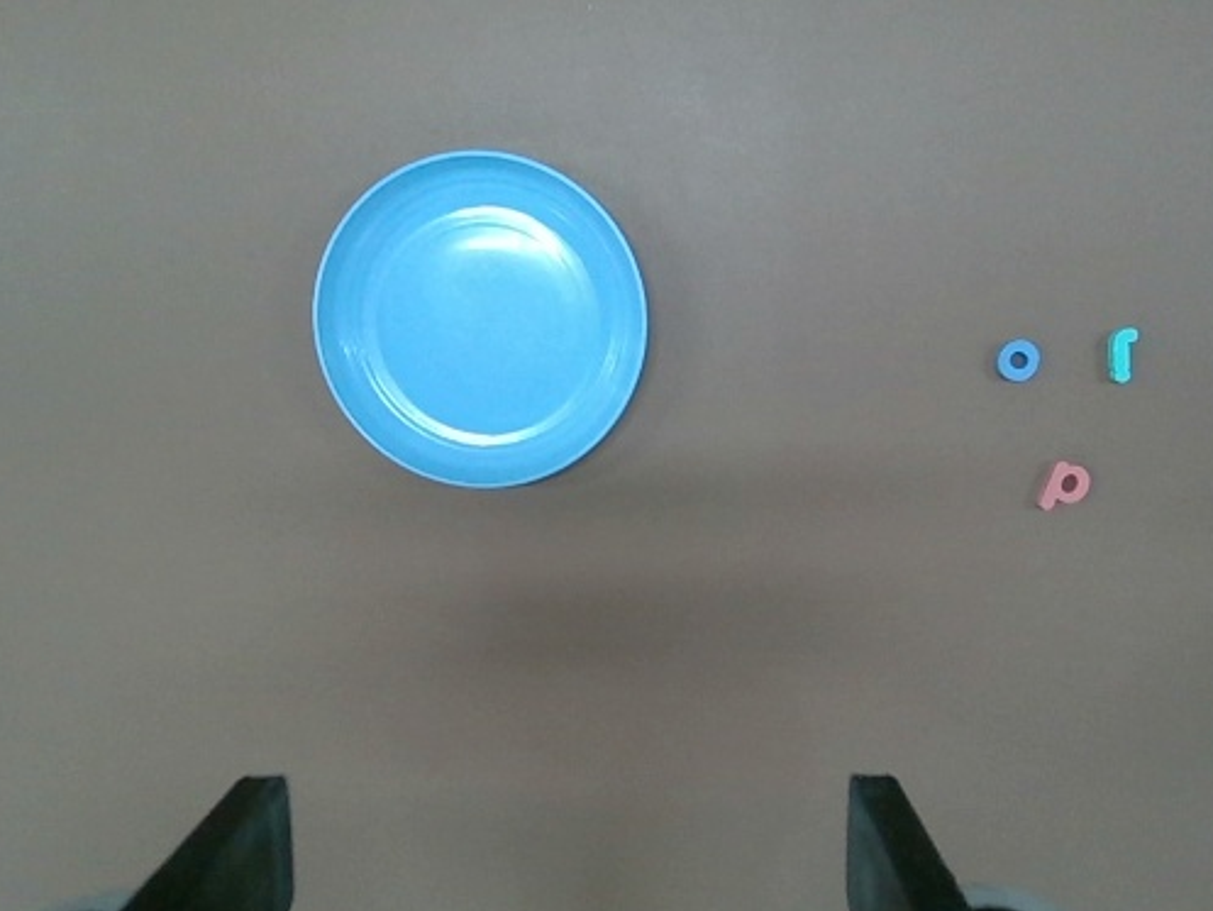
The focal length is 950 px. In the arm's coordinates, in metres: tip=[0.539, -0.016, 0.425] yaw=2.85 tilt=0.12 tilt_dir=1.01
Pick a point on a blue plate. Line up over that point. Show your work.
Blue plate: at (482, 299)
Spot straight below the gripper: (638, 394)
Gap right in the image ≈ -0.093 m
Gap up in the image ≈ 0.061 m
Image right, in the arm's axes = (cos(yaw), sin(yaw)) = (cos(2.85), sin(2.85)) = (-0.958, 0.287)
Image up, in the arm's axes = (-sin(yaw), cos(yaw)) = (-0.287, -0.958)
Move = gap right × image right + gap up × image up = -0.093 × (-0.958, 0.287) + 0.061 × (-0.287, -0.958) = (0.072, -0.085) m
Target = tip + move = (0.539, -0.016) + (0.072, -0.085) = (0.611, -0.101) m
Distance to move = √(0.072² + (-0.085)²) = 0.111 m
Lined up already (within 0.02 m)? 0.111 ≥ 0.02, so no
